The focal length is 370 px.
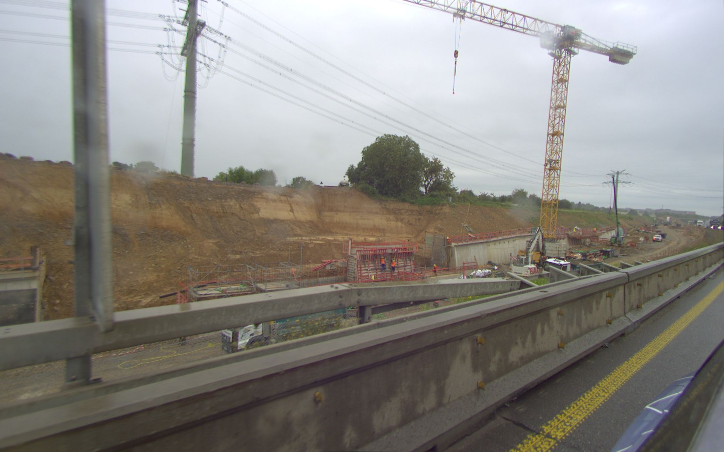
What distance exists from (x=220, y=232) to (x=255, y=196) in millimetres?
12628

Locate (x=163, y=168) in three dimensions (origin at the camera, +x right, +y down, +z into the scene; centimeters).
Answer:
(-3923, -1049, 7598)

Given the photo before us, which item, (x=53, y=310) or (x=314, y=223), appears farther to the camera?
(x=314, y=223)

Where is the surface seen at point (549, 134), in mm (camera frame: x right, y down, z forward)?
(28606, -12448, 55635)

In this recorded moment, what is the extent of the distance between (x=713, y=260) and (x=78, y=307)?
1707 inches

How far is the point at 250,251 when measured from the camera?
53891 millimetres

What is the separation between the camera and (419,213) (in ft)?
254

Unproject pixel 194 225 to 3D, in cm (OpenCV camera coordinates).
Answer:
(-2328, 47, 5337)

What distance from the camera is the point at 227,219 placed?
58659 mm

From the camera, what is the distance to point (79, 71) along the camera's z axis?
1729mm

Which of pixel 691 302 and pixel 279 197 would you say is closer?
pixel 691 302

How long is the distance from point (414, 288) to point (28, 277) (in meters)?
34.9

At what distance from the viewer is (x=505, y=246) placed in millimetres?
68852

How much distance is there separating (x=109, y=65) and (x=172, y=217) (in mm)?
53766

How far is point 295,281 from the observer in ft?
141

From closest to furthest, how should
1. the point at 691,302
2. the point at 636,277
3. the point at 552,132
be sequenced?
the point at 636,277, the point at 691,302, the point at 552,132

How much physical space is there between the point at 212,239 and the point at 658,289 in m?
53.0

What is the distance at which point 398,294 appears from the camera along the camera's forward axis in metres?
40.5

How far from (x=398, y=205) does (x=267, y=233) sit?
29.8m

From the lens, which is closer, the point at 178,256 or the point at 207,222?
the point at 178,256

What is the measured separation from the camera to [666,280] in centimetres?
697

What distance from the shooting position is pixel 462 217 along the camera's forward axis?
72611 mm

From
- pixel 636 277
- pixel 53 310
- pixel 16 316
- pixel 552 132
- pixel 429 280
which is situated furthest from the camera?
pixel 552 132
